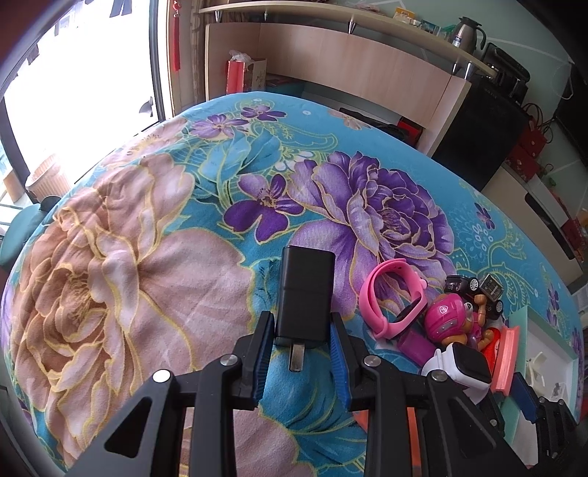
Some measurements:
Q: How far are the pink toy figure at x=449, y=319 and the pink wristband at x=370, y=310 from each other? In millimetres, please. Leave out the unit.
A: 59
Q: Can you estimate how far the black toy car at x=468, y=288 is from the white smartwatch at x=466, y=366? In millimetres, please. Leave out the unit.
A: 78
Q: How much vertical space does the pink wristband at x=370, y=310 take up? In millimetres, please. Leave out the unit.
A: 17
